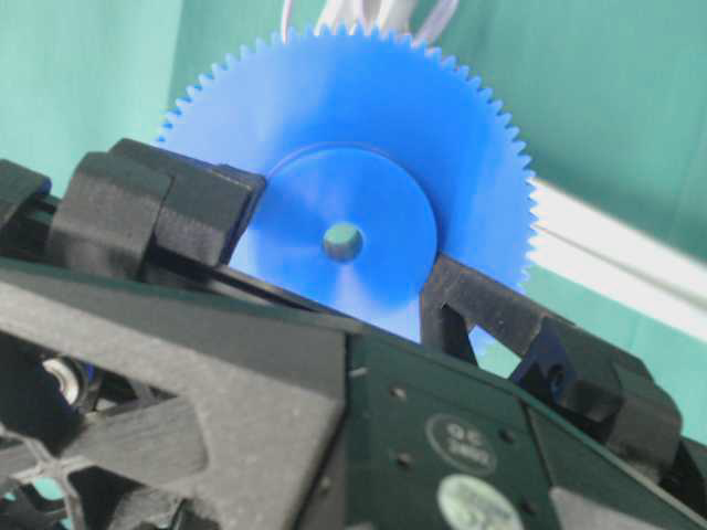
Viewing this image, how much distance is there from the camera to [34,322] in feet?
0.304

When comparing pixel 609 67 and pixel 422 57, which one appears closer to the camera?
pixel 422 57

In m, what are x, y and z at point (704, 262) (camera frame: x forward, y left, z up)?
(0.327, -0.162, 0.006)

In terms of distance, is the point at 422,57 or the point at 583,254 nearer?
the point at 422,57

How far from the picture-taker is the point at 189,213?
12.3cm

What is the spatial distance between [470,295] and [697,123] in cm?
20.4

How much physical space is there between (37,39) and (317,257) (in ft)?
0.548

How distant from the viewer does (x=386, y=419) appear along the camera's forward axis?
3.51 inches

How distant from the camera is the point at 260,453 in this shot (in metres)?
0.090

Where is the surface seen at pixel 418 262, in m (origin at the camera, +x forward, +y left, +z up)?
(0.176, -0.017, 0.003)

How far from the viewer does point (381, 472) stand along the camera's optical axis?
0.080 metres

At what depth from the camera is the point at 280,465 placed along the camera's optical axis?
90mm

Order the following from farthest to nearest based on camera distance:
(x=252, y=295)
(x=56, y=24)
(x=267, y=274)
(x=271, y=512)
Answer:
(x=56, y=24)
(x=267, y=274)
(x=252, y=295)
(x=271, y=512)

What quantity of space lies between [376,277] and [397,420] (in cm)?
8.8

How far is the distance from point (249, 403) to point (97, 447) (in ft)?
0.074

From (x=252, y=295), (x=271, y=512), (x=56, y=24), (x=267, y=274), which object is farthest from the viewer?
(x=56, y=24)

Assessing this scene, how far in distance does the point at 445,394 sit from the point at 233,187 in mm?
60

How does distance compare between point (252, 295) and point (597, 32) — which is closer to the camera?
point (252, 295)

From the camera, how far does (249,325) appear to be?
100mm

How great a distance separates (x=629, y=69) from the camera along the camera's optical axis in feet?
0.989

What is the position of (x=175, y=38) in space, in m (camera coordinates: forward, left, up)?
(0.275, 0.066, 0.091)

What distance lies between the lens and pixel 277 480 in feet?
0.294

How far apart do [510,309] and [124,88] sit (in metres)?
0.189
